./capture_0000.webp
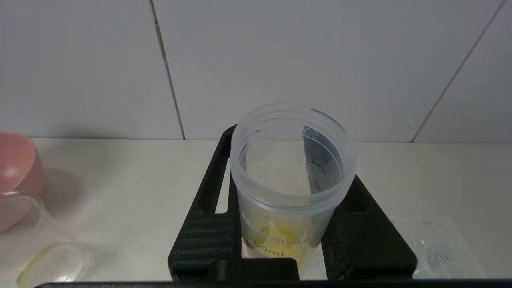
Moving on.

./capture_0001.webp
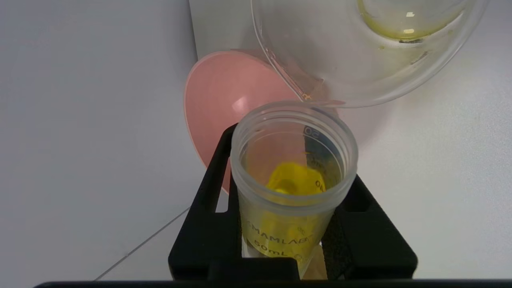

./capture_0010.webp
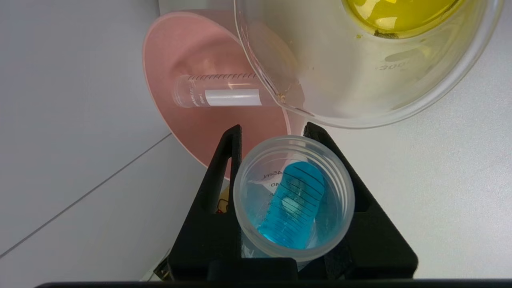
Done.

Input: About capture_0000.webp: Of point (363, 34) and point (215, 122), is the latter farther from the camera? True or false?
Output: True.
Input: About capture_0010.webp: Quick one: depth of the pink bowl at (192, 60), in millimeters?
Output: About 247 mm.
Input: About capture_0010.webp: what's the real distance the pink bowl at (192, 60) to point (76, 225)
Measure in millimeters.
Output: About 280 mm.
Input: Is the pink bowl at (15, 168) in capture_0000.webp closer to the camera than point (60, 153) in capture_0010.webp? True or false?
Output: False.
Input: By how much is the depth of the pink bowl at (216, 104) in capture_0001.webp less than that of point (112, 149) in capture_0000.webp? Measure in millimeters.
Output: 181 mm.
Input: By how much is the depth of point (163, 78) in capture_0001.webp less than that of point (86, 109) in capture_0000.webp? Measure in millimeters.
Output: 113 mm.
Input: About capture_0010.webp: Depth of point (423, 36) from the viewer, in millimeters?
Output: About 157 mm.
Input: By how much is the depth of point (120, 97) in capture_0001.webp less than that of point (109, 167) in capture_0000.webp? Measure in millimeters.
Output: 156 mm.
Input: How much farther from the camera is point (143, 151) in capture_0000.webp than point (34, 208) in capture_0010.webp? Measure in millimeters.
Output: 161 mm.
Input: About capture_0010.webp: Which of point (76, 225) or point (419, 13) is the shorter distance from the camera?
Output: Point (419, 13).
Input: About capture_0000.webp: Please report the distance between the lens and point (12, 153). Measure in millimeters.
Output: About 359 mm.
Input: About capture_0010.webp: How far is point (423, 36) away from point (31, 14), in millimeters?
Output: About 275 mm.
